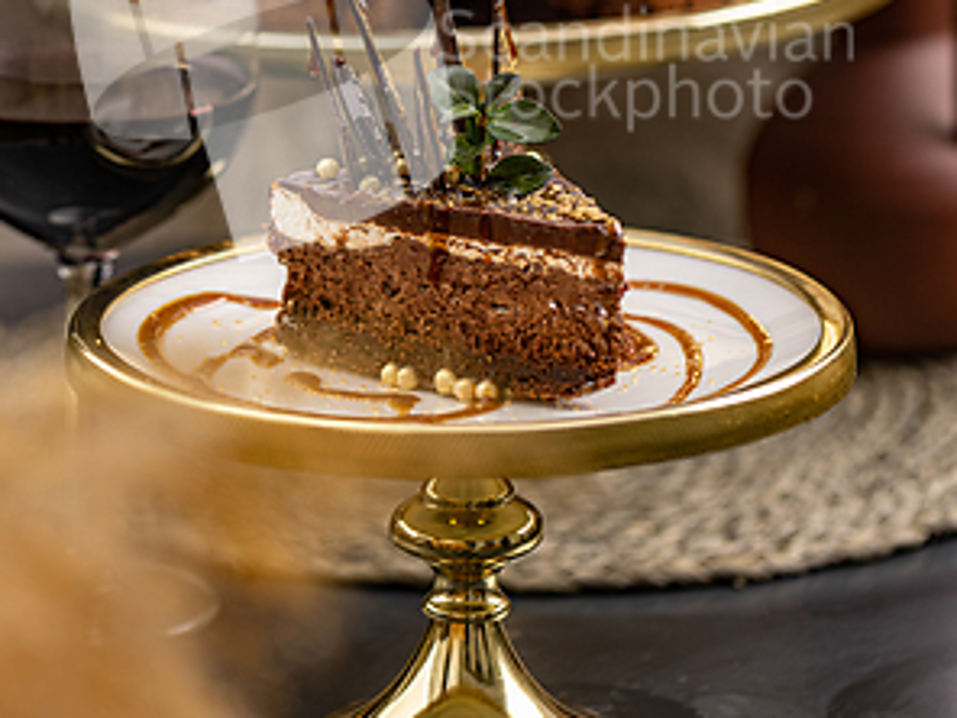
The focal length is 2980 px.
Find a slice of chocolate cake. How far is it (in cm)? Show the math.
Pixel: (451, 244)
Edges: (315, 37), (586, 389)
Apparent span = √((586 − 315)² + (389 − 37)²) = 444 px
Actual span ≈ 11.6 cm
Depth = focal length × actual span ÷ apparent span = 2980 × 11.6 ÷ 444 = 77.9 cm
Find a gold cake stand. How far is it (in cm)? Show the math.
Pixel: (463, 493)
Edges: (82, 396), (845, 389)
Apparent span = √((845 − 82)² + (396 − 389)²) = 763 px
Actual span ≈ 20.2 cm
Depth = focal length × actual span ÷ apparent span = 2980 × 20.2 ÷ 763 = 78.9 cm
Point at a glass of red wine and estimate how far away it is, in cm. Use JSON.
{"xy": [79, 40], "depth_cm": 86.0}
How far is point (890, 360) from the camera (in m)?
1.129
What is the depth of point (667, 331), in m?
0.792
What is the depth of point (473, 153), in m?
0.780
